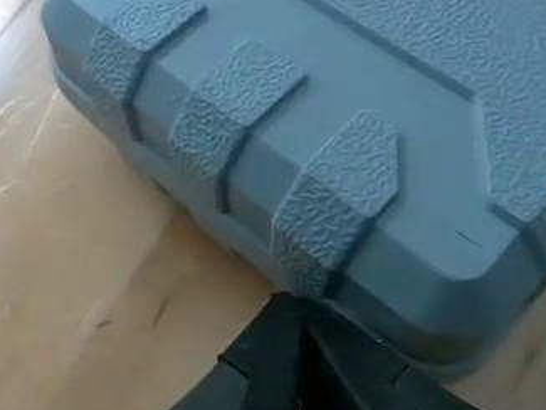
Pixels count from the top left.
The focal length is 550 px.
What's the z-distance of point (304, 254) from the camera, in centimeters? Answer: 10.1 cm.
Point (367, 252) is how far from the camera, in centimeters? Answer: 9.8 cm.
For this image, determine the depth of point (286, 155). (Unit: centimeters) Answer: 10.3 cm.
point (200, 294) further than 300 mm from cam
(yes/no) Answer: No.
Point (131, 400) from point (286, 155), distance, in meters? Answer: 0.072 m.
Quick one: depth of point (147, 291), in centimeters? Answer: 14.2 cm.
